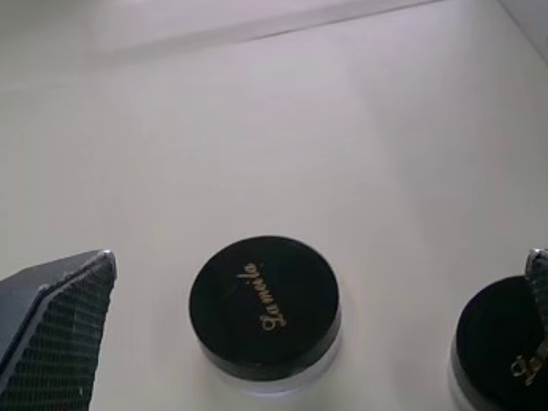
1. pos of the black compact relative to cam, x right, y down, z forward, in cm
0.0, 3.0, 20.4
